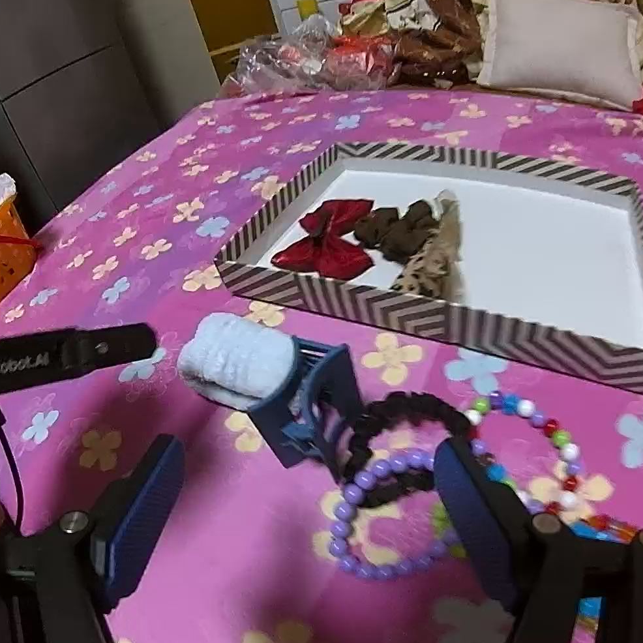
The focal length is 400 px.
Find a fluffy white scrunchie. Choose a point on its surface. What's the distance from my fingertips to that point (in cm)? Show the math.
Where the fingertips would meet: at (309, 445), depth ≈ 12.9 cm
Fluffy white scrunchie: at (240, 362), depth ≈ 22.6 cm
Ahead = object depth - fingertip depth = 22.6 - 12.9 = 9.7 cm
Right of the fingertips ≈ -3.8 cm
Down from the fingertips ≈ -2.1 cm
Straight-line distance = sqrt(ahead^2 + right^2 + down^2) = sqrt(9.7^2 + (-3.8)^2 + (-2.1)^2) = 10.6 cm
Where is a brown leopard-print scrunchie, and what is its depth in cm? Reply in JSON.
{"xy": [419, 245], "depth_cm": 26.7}
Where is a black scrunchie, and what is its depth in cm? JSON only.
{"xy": [406, 424], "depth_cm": 21.2}
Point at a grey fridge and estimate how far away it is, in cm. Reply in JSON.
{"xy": [44, 66], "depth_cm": 86.3}
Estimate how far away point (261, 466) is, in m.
0.22
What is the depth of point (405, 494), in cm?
18.3
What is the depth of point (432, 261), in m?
0.24
